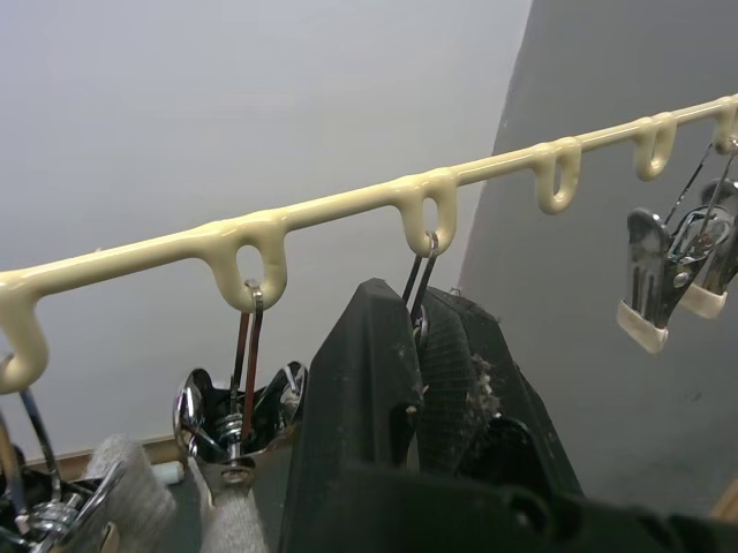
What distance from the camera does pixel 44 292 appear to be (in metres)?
0.092

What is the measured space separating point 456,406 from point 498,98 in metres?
0.768

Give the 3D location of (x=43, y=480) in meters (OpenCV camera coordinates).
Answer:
(-0.094, 0.059, 0.131)

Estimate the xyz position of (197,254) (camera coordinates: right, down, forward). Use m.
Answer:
(-0.037, -0.005, 0.099)

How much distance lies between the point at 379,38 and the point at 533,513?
2.167 feet

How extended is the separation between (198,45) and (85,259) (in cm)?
53.7

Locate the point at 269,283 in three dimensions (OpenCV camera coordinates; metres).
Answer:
(-0.024, 0.002, 0.111)

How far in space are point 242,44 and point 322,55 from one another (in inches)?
4.06

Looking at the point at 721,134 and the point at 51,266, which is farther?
the point at 721,134

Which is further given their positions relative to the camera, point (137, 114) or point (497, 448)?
point (137, 114)

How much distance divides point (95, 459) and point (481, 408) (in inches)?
5.40

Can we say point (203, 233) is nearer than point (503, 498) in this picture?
No

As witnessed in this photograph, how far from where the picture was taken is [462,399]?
0.226 feet

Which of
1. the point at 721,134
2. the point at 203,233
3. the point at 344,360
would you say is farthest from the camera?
the point at 721,134

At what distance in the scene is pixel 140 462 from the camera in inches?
5.95

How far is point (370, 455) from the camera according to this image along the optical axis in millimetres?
60

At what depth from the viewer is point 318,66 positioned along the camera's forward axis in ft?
1.969

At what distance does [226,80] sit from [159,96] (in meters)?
0.083

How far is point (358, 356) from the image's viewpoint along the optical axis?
7.0 cm

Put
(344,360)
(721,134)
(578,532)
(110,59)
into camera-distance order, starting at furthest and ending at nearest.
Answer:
1. (110,59)
2. (721,134)
3. (344,360)
4. (578,532)

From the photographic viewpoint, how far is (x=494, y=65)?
0.711 m

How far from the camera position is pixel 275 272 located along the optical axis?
4.32 inches

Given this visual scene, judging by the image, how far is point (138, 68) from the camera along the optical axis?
1.728ft
